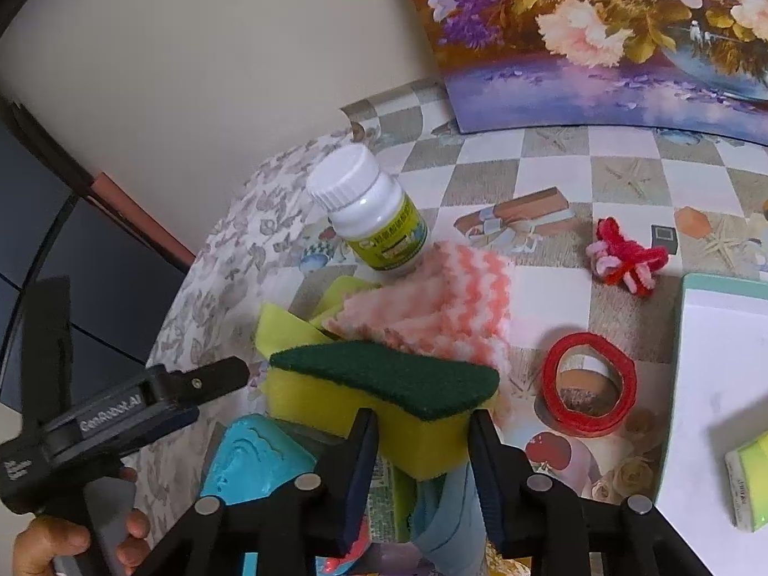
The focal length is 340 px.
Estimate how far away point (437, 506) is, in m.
0.121
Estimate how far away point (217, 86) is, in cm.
44.6
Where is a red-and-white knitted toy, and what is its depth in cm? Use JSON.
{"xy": [617, 259], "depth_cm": 17.9}
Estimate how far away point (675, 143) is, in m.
0.210
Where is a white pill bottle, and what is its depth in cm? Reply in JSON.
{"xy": [367, 206], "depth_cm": 21.2}
